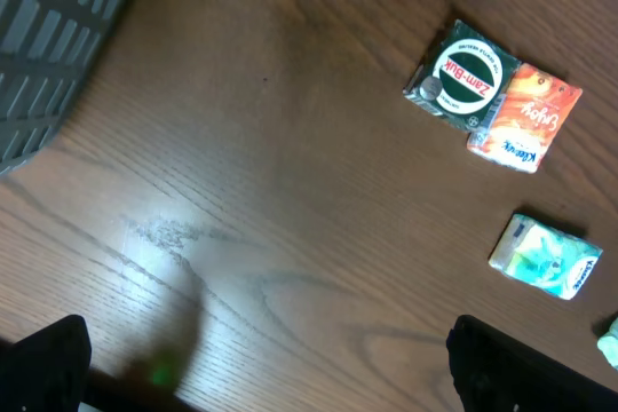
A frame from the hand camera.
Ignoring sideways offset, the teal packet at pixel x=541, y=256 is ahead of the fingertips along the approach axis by 0.197 meters.
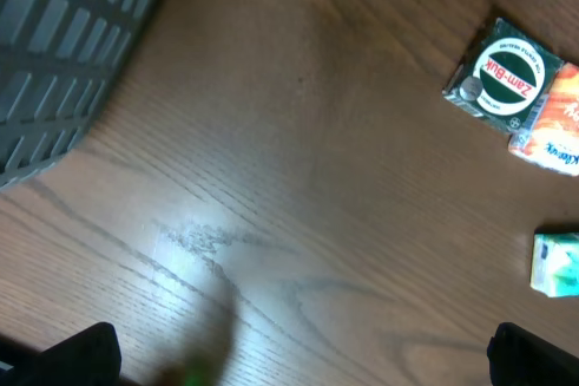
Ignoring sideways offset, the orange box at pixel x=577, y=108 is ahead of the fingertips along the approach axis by 0.224 meters.
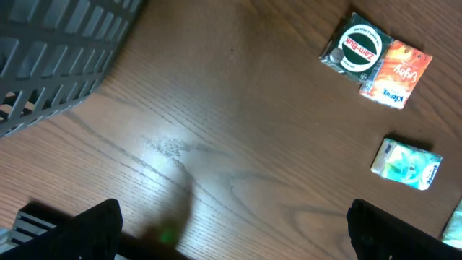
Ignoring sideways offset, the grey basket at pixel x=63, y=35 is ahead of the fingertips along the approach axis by 0.108 meters.
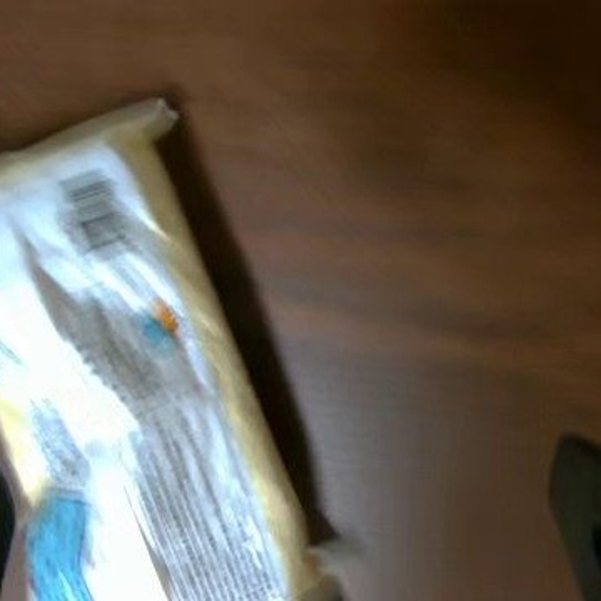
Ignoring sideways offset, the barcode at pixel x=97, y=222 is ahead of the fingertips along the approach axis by 0.109 meters.
